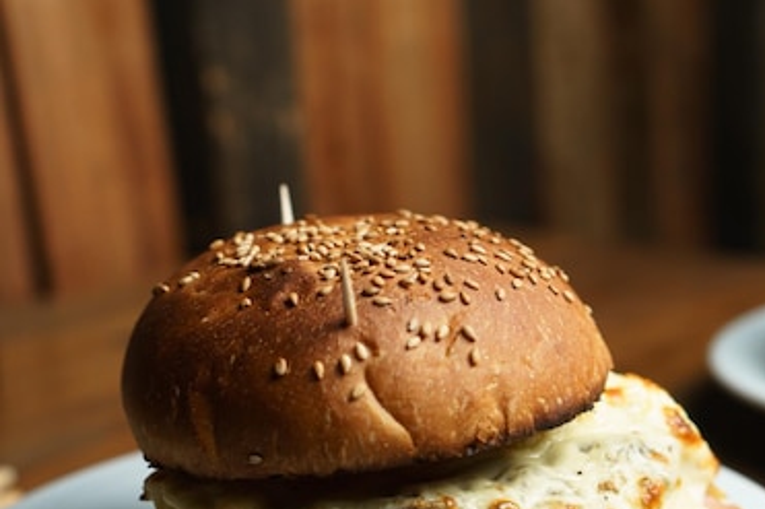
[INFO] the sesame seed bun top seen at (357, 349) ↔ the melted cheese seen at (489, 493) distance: 4.5 centimeters
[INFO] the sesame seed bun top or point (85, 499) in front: the sesame seed bun top
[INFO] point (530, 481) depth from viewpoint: 49.8 centimeters
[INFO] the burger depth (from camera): 49.8 centimeters
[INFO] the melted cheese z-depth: 49.3 centimeters
